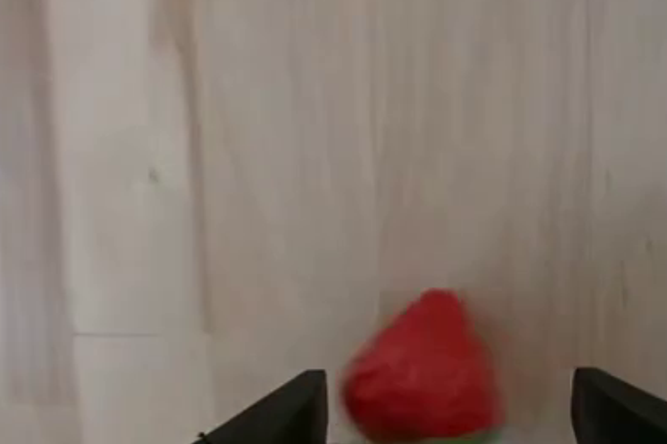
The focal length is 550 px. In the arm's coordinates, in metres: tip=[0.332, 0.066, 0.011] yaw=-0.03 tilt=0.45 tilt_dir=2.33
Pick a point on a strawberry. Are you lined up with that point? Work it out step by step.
Strawberry: pixel (421, 371)
Going straight down, the gripper lands at: (449, 392)
Offset right in the image ≈ -0.005 m
Offset up in the image ≈ 0.004 m
Image right, in the arm's axes = (cos(yaw), sin(yaw)) = (cos(-0.03), sin(-0.03)) = (1.000, -0.030)
Image up, in the arm's axes = (-sin(yaw), cos(yaw)) = (0.030, 1.000)
Move = offset right * image right + offset up * image up = -0.005 * (1.000, -0.030) + 0.004 * (0.030, 1.000) = (-0.005, 0.004) m
New position = tip + move = (0.332, 0.066) + (-0.005, 0.004) = (0.327, 0.070) m
Distance to move = sqrt((-0.005)^2 + 0.004^2) = 0.006 m
Lined up (within 0.02 m)? 0.006 < 0.02, so yes
